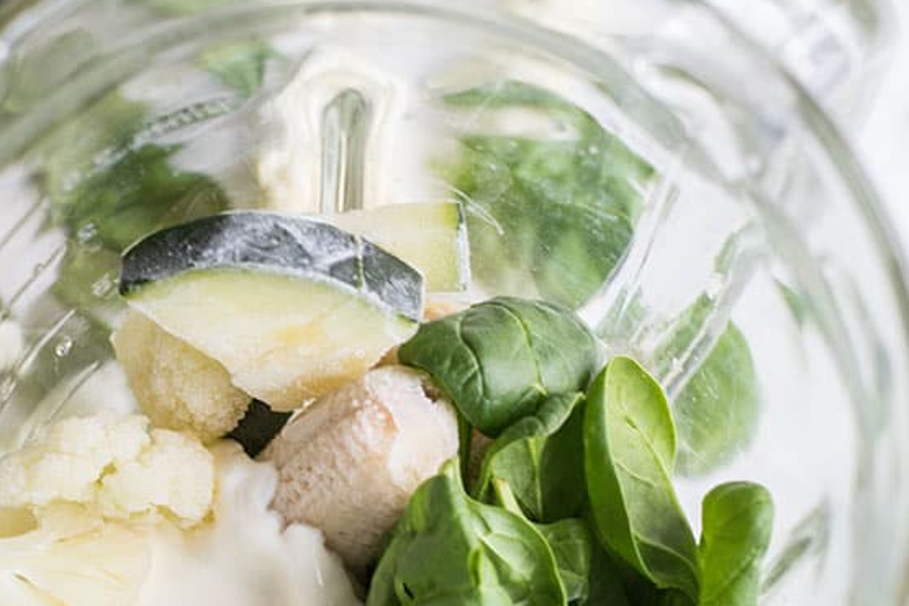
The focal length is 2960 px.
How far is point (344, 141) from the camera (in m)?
0.490
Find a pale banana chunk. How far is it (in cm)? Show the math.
Pixel: (361, 459)
Endpoints: (307, 520), (425, 388)
Apparent span = √((425 - 307)² + (520 - 388)²) = 177 px
Actual span ≈ 2.7 cm
Depth = focal length · actual span / apparent span = 2960 · 2.7 / 177 = 45.2 cm
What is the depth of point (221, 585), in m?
0.452
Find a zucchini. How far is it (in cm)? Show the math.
Pixel: (275, 300)
Endpoints: (123, 269), (416, 325)
Apparent span = √((416 - 123)² + (325 - 269)²) = 298 px
Actual span ≈ 4.5 cm
Depth = focal length · actual span / apparent span = 2960 · 4.5 / 298 = 44.7 cm
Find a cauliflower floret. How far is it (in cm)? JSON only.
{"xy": [108, 472], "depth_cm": 44.8}
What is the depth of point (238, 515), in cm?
45.5
